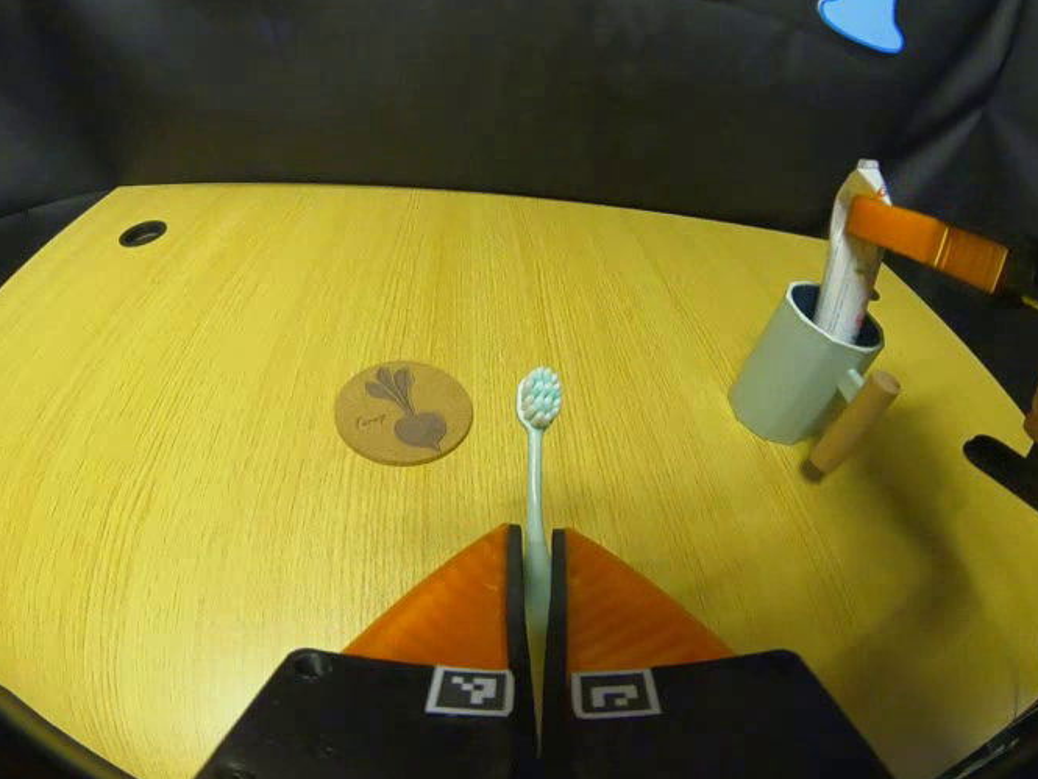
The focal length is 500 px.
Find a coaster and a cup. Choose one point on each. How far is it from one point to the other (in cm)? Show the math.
Coaster: pixel (401, 401), depth: about 27.3 cm
Cup: pixel (804, 366), depth: about 26.1 cm
Offset in the image plane: about 23.2 cm
Depth offset = 27.3 - 26.1 = 1.2 cm
Distance = sqrt(offset in the image plane^2 + depth offset^2) = sqrt(23.2^2 + 1.2^2) = 23.2 cm
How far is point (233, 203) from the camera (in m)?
0.435
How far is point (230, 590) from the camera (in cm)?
16.0
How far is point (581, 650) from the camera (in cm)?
8.2
